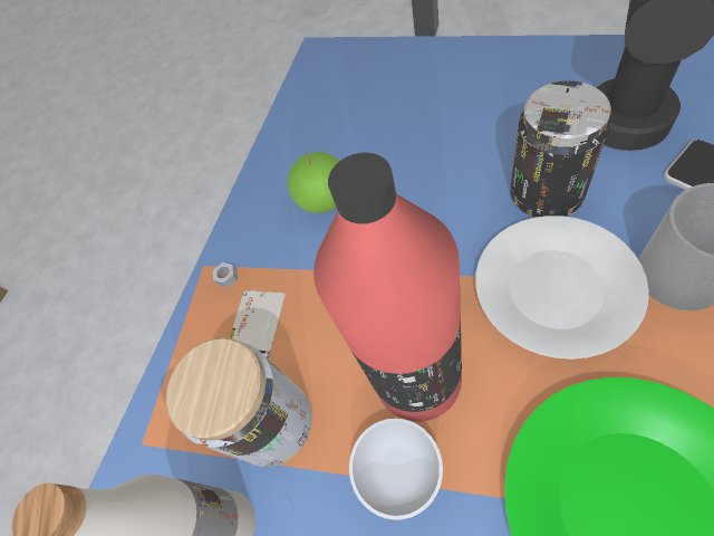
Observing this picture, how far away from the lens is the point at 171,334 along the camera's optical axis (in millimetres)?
564

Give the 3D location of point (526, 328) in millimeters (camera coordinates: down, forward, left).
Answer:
(61, 472, -169)

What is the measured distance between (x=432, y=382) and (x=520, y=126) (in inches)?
10.84

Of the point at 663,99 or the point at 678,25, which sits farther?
the point at 663,99

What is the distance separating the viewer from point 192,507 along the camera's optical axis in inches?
13.53

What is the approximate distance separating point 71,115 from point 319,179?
6.580 ft

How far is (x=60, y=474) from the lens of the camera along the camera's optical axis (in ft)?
4.115

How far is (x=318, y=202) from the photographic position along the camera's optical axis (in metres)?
0.565

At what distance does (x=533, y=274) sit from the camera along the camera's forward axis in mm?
507

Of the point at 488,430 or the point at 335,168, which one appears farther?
the point at 488,430

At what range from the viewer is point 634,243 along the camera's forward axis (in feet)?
1.660

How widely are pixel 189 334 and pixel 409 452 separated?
0.953ft

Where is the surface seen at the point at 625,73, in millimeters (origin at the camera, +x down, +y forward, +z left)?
(-212, 513, -292)

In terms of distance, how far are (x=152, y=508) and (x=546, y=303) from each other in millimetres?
394

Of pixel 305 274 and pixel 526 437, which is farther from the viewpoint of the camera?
pixel 305 274

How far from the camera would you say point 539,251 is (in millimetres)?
518

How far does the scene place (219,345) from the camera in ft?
1.258

